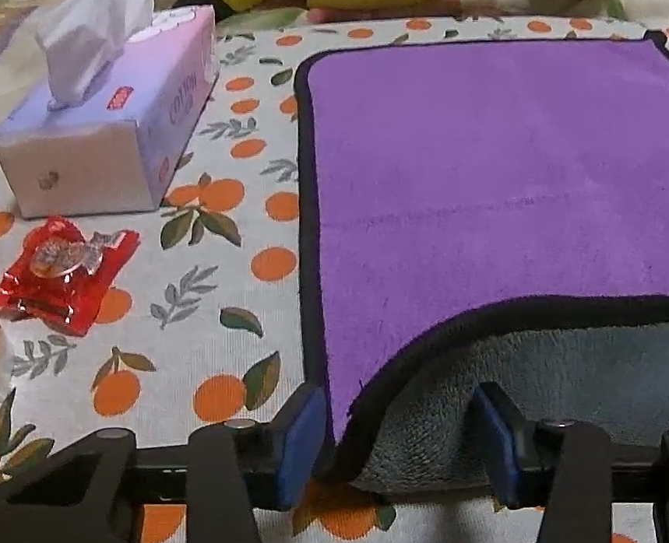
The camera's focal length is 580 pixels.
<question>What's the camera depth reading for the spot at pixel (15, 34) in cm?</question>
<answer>53 cm</answer>
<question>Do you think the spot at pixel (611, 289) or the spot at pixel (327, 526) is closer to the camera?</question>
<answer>the spot at pixel (327, 526)</answer>
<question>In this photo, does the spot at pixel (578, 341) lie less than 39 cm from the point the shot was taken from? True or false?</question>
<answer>true</answer>
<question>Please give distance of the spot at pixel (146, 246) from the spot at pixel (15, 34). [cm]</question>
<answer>45 cm</answer>
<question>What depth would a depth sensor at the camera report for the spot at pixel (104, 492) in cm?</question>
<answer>8 cm</answer>
